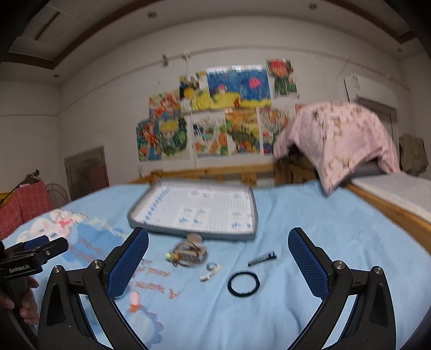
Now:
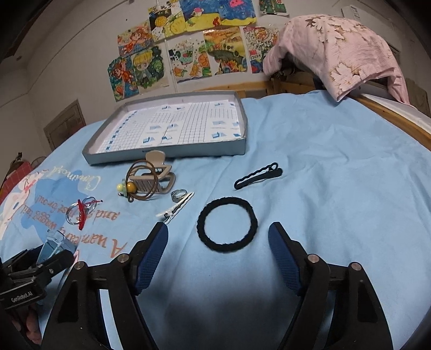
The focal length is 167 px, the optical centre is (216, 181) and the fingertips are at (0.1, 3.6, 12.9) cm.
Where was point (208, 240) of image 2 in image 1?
[233, 291]
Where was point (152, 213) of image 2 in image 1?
[194, 276]
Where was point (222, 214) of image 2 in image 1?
[240, 279]
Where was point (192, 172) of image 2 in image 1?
[219, 252]
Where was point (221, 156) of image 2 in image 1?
[237, 241]
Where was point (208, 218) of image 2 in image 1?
[232, 281]
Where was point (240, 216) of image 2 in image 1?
[250, 280]
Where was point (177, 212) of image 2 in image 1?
[212, 277]
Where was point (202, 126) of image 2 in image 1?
[224, 215]
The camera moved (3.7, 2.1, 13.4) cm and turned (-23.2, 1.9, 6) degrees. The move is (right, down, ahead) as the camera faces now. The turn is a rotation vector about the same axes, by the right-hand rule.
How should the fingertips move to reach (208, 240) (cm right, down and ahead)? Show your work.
Same point in image 1: (233, 291)
Lens distortion: too large to triangulate
Depth by eye ≈ 13.2 cm
Right of the camera ≈ -0.7 cm
Down from the camera ≈ 4.9 cm
Offset = (right, down, depth) - fingertips = (-0.7, 4.9, 13.2) - (0.1, 3.6, 12.9) = (-0.8, 1.3, 0.3) cm
Would the fingertips close on that exact spot? maybe
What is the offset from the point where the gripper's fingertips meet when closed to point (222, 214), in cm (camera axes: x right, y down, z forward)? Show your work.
Same point in image 1: (240, 279)
Lens distortion: too large to triangulate
Depth by eye ≈ 15.8 cm
Right of the camera = (x - centre x) · depth / focal length = (222 - 216) · 15.8 / 167 = 0.6 cm
Down from the camera = (y - centre y) · depth / focal length = (214 - 181) · 15.8 / 167 = 3.1 cm
Offset = (right, down, depth) - fingertips = (0.6, 3.1, 15.8) - (0.1, 3.6, 12.9) = (0.5, -0.5, 2.9) cm
Would the fingertips close on that exact spot? no
